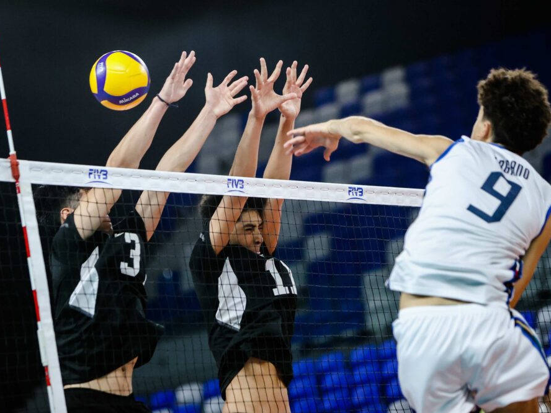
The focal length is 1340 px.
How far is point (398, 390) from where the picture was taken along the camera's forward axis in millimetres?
14472

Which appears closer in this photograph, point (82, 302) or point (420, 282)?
point (420, 282)

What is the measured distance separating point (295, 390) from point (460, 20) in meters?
5.87

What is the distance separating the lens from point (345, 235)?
16.9 metres

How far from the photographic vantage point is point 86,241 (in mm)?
8007

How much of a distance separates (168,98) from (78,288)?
219cm

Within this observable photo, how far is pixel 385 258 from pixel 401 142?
10937mm

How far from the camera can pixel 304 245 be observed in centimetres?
1643

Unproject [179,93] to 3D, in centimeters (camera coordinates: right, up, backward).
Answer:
(-71, 84, -985)

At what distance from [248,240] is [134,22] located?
6.18 m

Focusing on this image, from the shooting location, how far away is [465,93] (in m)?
17.5

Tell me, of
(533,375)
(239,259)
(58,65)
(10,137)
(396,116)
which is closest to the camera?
(533,375)

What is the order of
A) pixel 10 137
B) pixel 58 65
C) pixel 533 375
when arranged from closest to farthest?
1. pixel 533 375
2. pixel 10 137
3. pixel 58 65

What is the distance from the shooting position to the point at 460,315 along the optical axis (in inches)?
206

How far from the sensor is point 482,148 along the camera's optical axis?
223 inches

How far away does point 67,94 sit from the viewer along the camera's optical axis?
43.7 ft

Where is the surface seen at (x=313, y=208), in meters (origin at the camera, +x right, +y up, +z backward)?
(0.46, -0.03, -16.25)

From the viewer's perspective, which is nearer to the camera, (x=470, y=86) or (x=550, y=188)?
(x=550, y=188)

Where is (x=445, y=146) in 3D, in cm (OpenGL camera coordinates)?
(73, 26, -574)

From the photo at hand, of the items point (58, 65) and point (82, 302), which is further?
point (58, 65)

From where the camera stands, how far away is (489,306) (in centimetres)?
532

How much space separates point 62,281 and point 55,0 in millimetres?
6125

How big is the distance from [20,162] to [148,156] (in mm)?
6800
